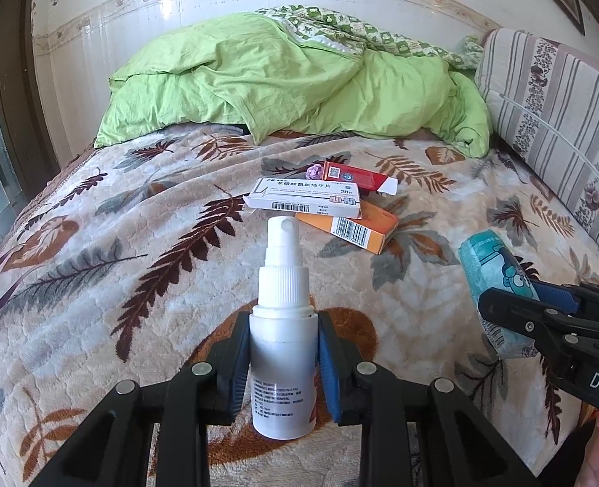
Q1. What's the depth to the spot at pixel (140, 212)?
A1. about 261 mm

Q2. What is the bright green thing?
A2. It is a crumpled duvet or blanket.

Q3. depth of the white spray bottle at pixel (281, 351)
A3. about 93 mm

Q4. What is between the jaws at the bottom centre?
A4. It is a white plastic spray bottle with a cap.

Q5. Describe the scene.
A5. A black gripper holds a bottle over a bed covered with a leaf-patterned blanket. Some small boxes lie in a pile on the bed, with bunched-up bedding and a cushion behind them. Another black gripper at the right edge is by a teal packet.

